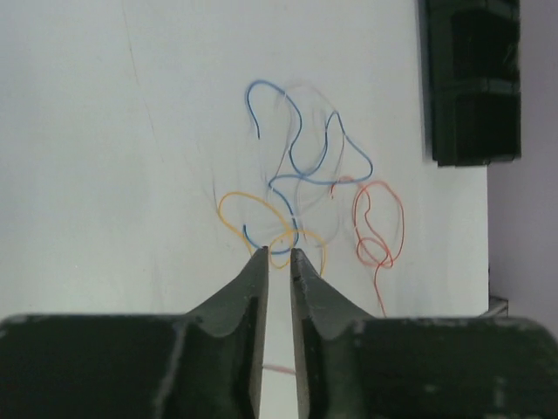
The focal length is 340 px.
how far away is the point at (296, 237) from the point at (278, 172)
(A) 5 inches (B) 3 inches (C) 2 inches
B

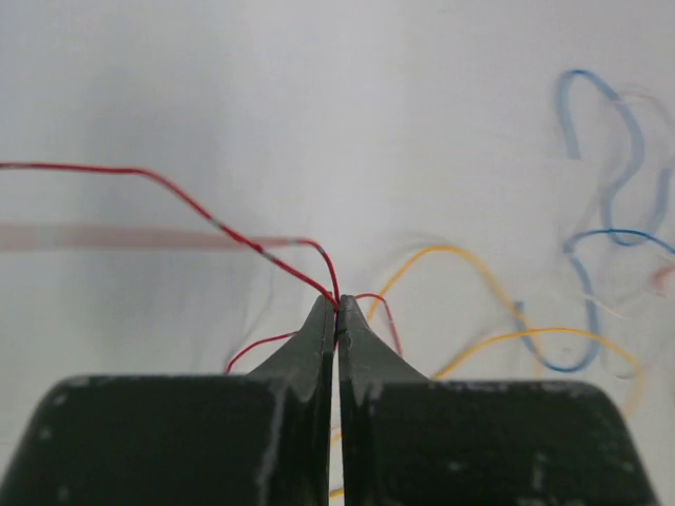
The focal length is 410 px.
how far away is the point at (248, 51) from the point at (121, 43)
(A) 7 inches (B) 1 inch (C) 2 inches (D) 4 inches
C

